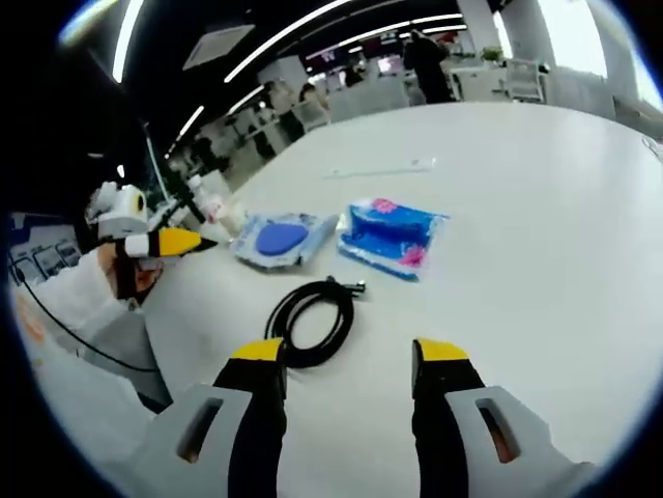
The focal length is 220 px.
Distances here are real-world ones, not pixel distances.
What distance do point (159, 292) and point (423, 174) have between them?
2.525 ft

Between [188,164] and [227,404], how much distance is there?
529.1 cm

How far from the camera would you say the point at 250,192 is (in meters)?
0.69

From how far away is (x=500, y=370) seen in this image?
123 millimetres

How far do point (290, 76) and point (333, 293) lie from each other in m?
4.34

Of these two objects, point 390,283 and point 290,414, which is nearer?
point 290,414

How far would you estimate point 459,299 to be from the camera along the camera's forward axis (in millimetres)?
190

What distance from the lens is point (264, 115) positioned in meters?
3.57

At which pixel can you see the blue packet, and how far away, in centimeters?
(392, 233), 27.1 centimeters

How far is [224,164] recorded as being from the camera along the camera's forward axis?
157.03 inches

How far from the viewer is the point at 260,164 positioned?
13.347 ft

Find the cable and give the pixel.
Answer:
[311, 322]

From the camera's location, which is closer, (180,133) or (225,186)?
(225,186)

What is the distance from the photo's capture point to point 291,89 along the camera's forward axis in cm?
289.7

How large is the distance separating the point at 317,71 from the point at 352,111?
2.84 meters

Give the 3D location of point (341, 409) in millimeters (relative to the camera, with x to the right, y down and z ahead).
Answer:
(-2, 149, 154)

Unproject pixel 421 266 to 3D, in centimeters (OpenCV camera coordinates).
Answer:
(8.6, 2.7, 23.3)

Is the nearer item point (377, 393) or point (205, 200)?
point (377, 393)

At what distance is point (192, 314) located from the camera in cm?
33.3
